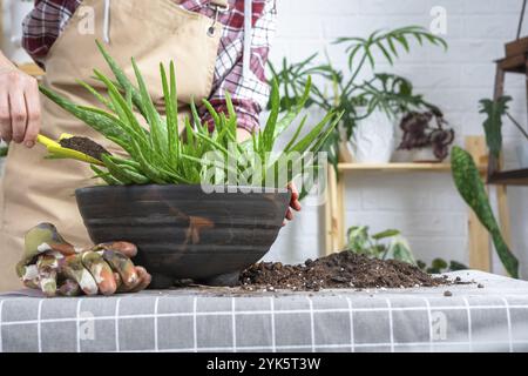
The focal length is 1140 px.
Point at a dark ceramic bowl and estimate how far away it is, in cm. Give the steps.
Location: (185, 228)
Edge pixels: (82, 216), (275, 235)
Size in the image = √((275 − 82)² + (235 − 216)²) = 194 px
Actual size ≈ 29.0 cm
Distance from the camera = focal length × actual size ÷ size in the image = 1140 × 29.0 ÷ 194 = 170.4 cm
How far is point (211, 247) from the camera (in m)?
1.711
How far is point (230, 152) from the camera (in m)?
1.769
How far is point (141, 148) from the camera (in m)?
1.740
